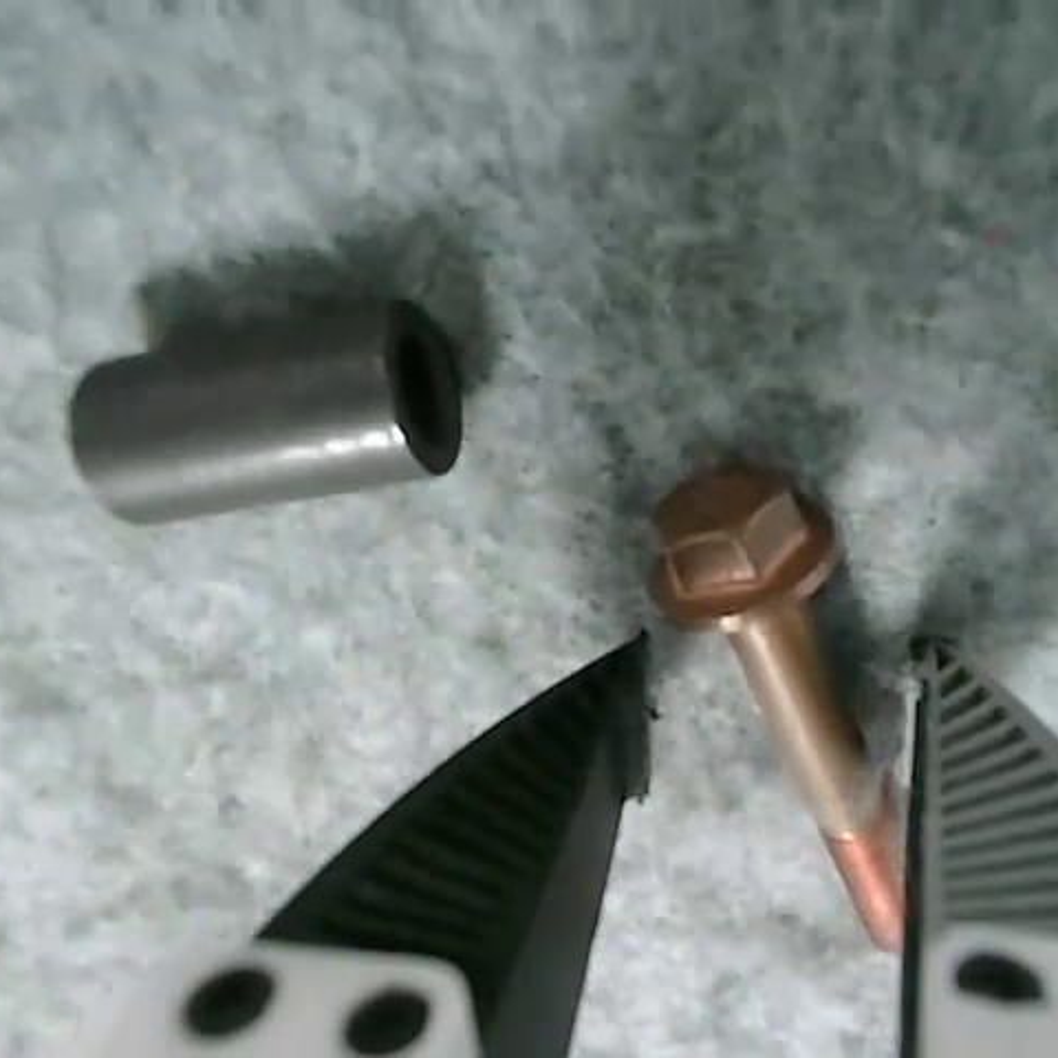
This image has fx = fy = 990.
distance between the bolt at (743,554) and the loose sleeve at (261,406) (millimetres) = 57
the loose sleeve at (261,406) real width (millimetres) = 21
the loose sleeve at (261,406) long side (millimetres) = 44
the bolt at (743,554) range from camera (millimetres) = 113
